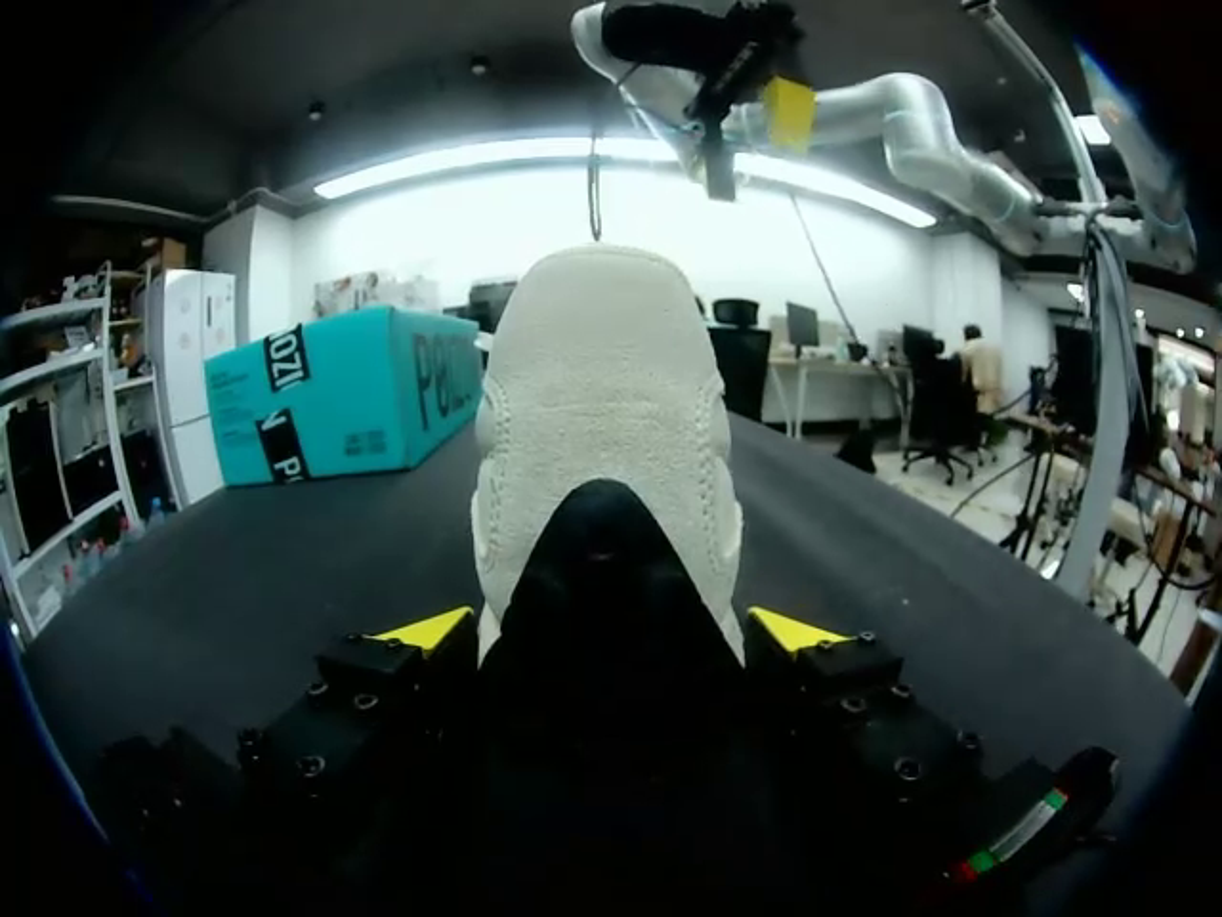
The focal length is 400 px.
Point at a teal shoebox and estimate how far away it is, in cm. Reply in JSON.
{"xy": [354, 392], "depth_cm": 31.6}
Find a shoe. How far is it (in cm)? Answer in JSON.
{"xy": [600, 381], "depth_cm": 9.5}
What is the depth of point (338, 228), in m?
2.529
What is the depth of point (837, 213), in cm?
299.9
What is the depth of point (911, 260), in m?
3.195
